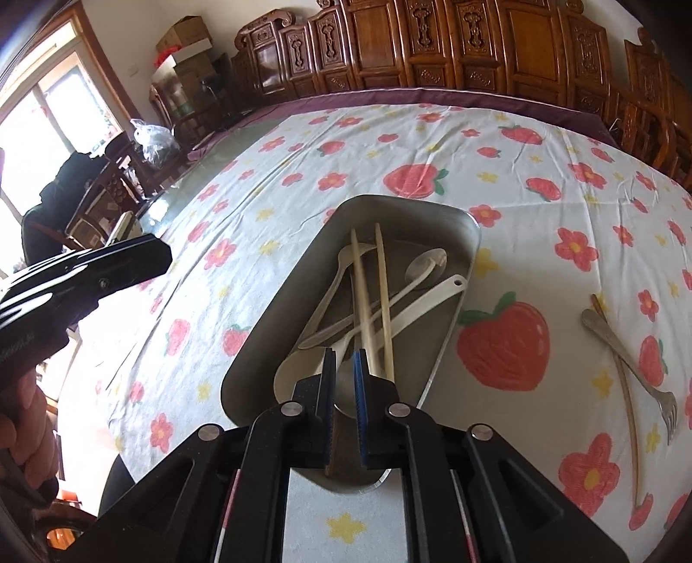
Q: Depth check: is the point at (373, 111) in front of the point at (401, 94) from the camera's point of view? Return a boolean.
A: True
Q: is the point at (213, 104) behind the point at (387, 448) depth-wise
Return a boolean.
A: True
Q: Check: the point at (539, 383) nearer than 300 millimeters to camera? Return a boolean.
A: True
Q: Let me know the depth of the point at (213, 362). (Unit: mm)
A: 239 millimeters
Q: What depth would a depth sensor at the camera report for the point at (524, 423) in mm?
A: 137 millimeters
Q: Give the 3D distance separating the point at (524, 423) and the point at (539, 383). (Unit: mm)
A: 32 millimeters
